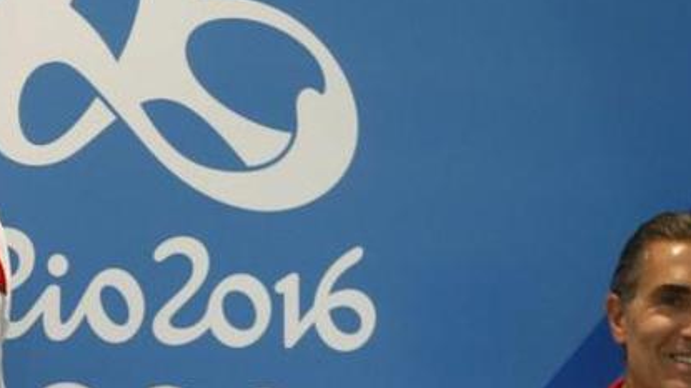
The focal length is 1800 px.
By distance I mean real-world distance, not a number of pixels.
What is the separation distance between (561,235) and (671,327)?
0.41m

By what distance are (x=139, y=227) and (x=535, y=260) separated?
77 centimetres

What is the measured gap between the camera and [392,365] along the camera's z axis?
3.49 metres

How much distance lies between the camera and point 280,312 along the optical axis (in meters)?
3.49

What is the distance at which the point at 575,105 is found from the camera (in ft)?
11.6

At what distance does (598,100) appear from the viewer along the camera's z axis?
3547 millimetres

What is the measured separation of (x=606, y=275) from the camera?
11.6 feet

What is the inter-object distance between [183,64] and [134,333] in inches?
20.9

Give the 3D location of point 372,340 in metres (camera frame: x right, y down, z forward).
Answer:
(0.05, 0.28, 3.50)

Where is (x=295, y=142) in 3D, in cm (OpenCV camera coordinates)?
(-10, -10, 351)

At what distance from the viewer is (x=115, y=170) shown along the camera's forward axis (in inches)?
137

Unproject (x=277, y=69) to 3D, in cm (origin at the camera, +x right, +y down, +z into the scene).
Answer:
(-13, -24, 351)

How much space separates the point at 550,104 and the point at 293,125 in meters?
0.50

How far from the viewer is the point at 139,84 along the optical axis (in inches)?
137

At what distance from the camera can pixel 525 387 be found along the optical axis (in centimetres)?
352

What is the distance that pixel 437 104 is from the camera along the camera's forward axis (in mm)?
3529

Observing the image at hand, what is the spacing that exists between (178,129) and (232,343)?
1.40ft

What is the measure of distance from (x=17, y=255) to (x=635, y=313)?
118 cm
